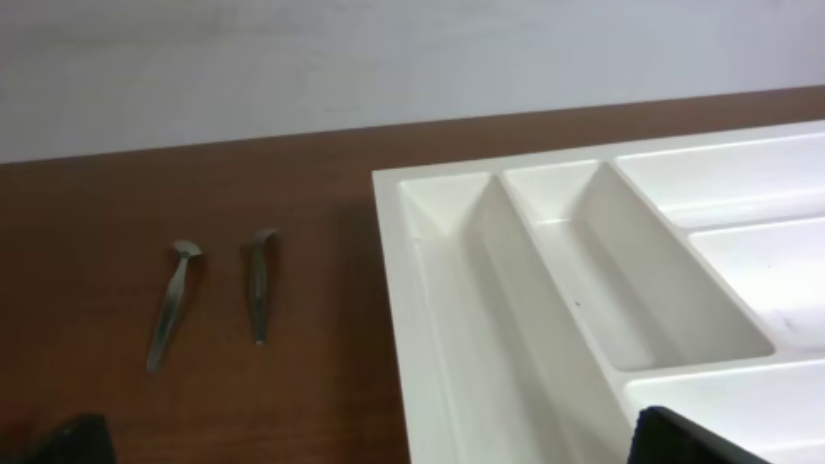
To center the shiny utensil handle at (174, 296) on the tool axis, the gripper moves 14.6 centimetres left and 13.4 centimetres down.
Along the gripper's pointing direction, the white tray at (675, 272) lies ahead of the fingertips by 21.2 centimetres.
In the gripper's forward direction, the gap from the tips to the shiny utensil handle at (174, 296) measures 26.8 centimetres.
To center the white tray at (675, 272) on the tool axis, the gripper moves 17.6 centimetres right and 8.3 centimetres down.
